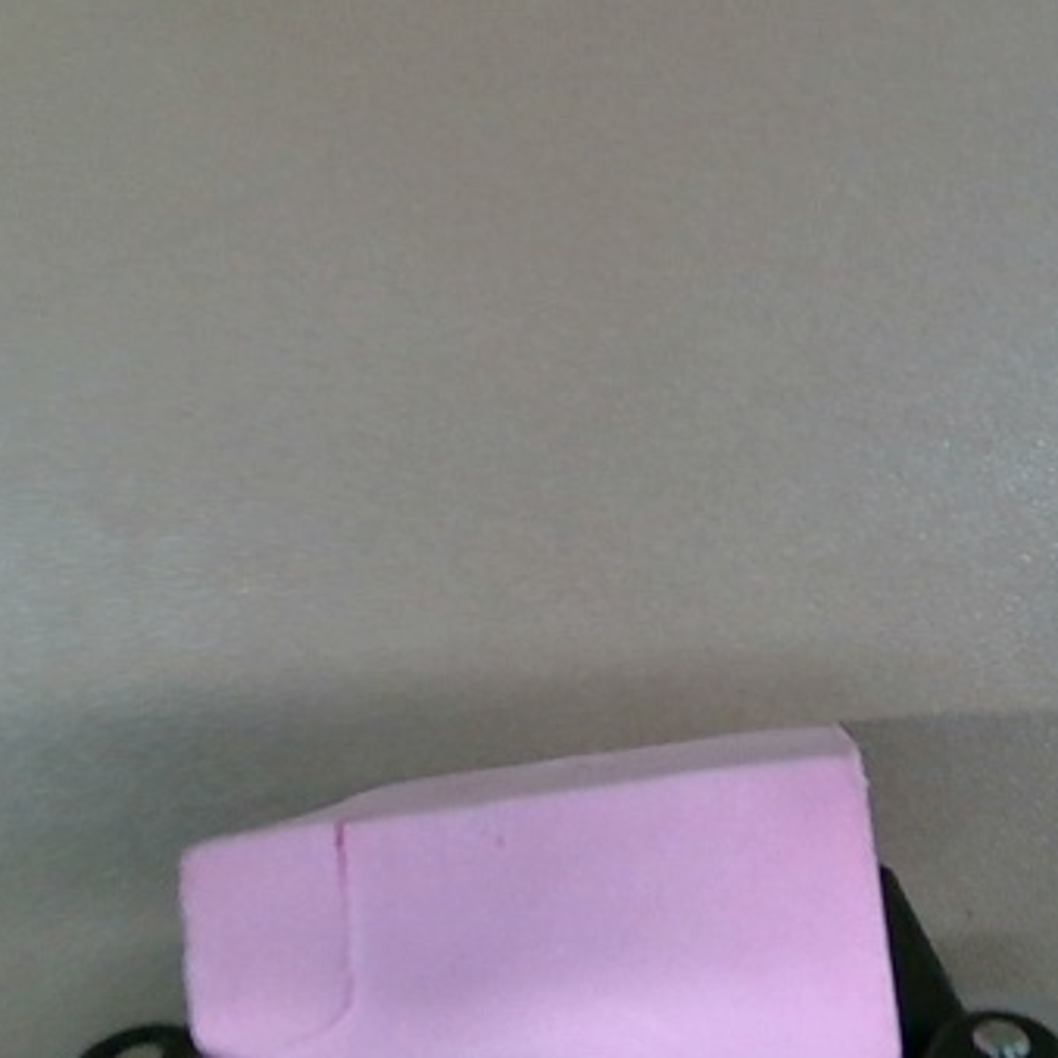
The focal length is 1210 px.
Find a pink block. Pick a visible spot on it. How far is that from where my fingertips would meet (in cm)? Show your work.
Where the fingertips would meet: at (608, 912), depth ≈ 16.4 cm
Pink block: at (572, 984), depth ≈ 10.6 cm
Ahead = object depth - fingertip depth = 10.6 - 16.4 = -5.8 cm
Right of the fingertips ≈ 0.1 cm
Down from the fingertips ≈ -1.4 cm
Straight-line distance = sqrt(ahead^2 + right^2 + down^2) = sqrt((-5.8)^2 + 0.1^2 + (-1.4)^2) = 6.0 cm
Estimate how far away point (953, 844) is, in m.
0.178
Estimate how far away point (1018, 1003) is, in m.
0.173
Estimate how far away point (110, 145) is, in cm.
19.9
